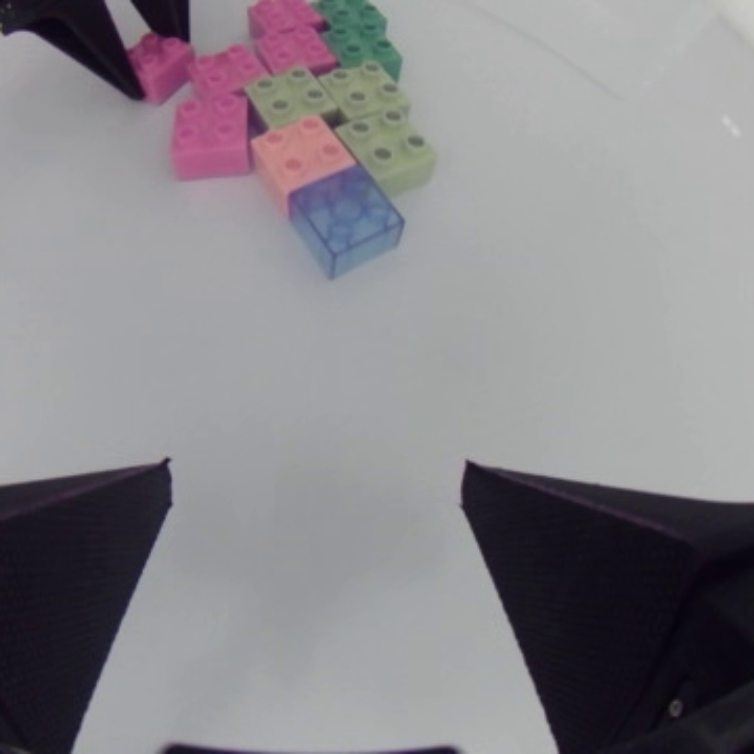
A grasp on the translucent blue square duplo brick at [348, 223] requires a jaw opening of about 34 millimetres.
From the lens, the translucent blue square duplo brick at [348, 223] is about 166 millimetres away.
